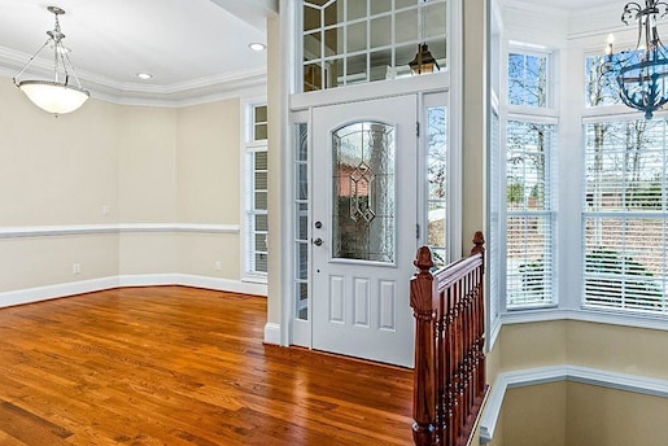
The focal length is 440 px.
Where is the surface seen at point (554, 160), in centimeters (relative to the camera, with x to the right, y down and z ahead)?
(201, -57, 387)

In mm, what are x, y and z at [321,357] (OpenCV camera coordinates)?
(-96, 1042, 3420)

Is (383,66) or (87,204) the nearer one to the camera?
(383,66)

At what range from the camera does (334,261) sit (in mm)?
3473

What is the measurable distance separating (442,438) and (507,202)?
7.88 ft

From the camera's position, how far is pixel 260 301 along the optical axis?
5.54 m

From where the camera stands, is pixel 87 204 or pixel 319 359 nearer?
pixel 319 359

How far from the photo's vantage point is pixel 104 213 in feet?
20.4

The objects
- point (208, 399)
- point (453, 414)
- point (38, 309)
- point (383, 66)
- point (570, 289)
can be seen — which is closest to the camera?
point (453, 414)

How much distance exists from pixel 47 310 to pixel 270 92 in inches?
144

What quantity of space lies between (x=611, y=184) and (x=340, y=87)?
8.31ft

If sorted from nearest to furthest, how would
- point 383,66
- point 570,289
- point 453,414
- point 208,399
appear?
point 453,414 → point 208,399 → point 383,66 → point 570,289

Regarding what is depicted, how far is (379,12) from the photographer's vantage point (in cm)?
329

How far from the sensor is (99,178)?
6.12m

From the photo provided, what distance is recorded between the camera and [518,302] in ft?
12.4

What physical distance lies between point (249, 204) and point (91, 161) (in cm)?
220

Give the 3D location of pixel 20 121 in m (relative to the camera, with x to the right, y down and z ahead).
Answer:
(-3.66, -1.19, 5.28)

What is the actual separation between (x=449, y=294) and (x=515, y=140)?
2341 mm

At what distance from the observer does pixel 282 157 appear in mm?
3642

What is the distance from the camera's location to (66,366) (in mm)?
3291

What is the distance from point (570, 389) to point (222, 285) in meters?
4.38

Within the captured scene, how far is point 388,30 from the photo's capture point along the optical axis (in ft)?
10.7

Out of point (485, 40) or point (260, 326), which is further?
point (260, 326)
